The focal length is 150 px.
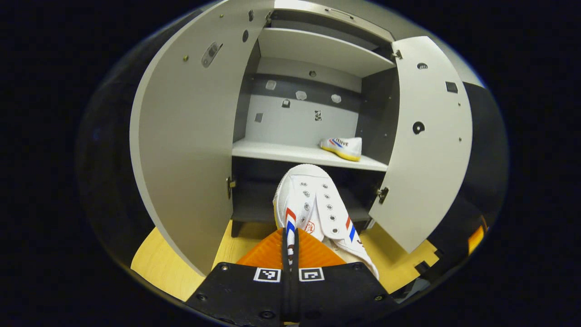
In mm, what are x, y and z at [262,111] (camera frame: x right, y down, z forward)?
(-109, -237, 527)

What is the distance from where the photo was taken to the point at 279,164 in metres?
0.580

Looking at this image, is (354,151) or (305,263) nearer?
(305,263)

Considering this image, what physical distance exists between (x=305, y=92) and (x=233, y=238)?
644 millimetres

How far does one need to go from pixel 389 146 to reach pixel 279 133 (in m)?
0.419

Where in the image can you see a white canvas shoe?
(315, 205)

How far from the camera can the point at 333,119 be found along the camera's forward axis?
1.853 ft

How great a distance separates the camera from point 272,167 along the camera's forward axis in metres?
0.583

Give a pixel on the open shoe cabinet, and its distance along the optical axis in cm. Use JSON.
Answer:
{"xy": [312, 124], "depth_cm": 56.6}

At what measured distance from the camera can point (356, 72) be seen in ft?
1.622

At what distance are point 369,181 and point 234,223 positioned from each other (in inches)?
20.17

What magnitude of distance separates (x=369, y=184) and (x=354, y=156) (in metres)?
0.202

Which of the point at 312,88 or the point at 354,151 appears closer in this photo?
the point at 354,151

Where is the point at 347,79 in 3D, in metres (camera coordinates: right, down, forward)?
(0.260, -0.440, 0.509)

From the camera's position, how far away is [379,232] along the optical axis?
0.429m

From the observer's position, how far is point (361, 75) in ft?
1.659

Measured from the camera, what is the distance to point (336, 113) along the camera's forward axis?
55.5cm

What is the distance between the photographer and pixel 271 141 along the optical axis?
57.6cm

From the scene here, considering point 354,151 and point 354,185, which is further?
point 354,185
